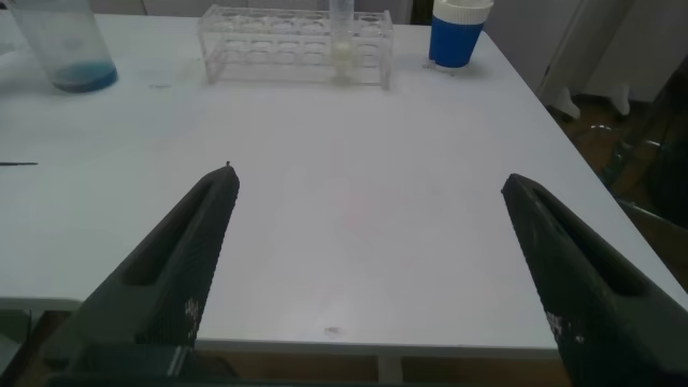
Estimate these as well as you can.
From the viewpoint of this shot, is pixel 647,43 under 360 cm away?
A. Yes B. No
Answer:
A. Yes
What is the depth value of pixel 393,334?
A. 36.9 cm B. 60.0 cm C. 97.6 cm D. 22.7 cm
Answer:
D. 22.7 cm
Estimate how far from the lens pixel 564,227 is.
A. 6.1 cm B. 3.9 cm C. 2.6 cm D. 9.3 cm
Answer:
D. 9.3 cm
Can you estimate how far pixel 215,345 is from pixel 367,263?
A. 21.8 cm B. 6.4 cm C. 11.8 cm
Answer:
C. 11.8 cm
